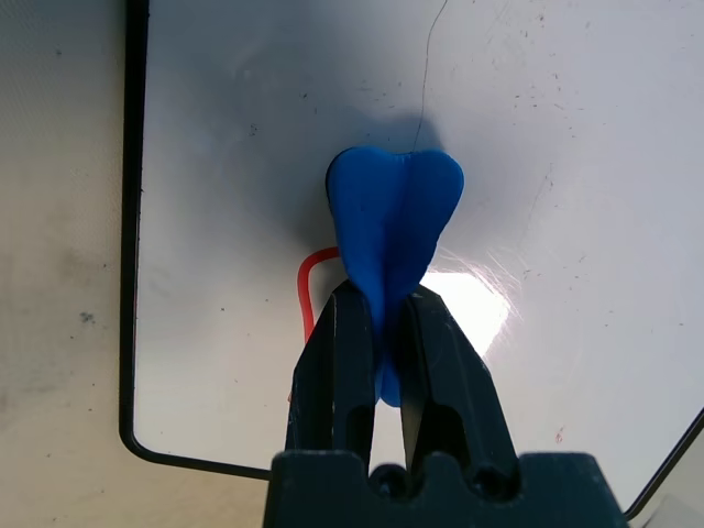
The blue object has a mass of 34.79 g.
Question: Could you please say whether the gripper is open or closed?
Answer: Closed on the blue object.

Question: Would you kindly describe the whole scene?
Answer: A dark gripper holds a soft-looking blue object above a white board with a dark border. A curved red line is partly hidden behind the gripper, and a bright reflection shines on the board. The board lies on a pale surface with some dark specks.

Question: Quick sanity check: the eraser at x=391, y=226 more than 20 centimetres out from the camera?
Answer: no

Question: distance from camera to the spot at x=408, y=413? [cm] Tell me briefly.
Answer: 9.7 centimetres.

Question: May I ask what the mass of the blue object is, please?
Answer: 34.79 g.

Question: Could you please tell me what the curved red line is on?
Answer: The curved red line is on a white board with a dark border.

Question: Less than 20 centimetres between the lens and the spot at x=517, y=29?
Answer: yes

